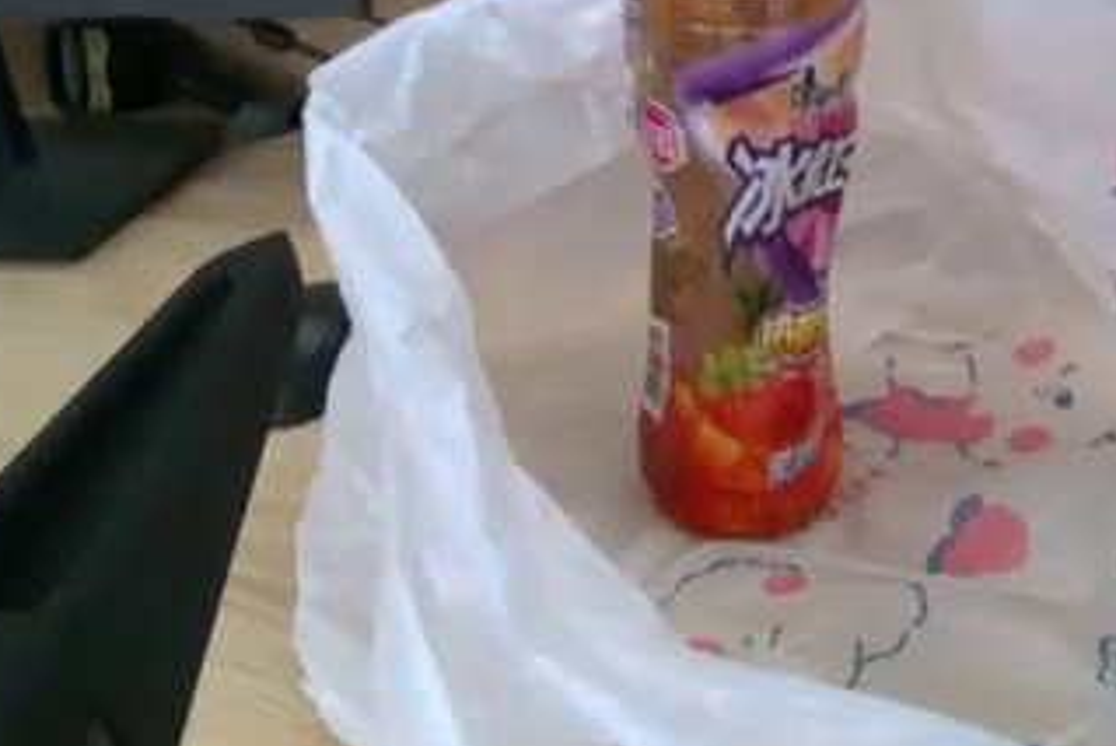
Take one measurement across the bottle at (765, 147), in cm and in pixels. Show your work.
Real size ≈ 5.6 cm
Edges: (645, 147), (851, 147)
Apparent size = 851 - 645 = 206 px
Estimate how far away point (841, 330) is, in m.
0.468
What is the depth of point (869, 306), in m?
0.475
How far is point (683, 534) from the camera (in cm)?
36.0
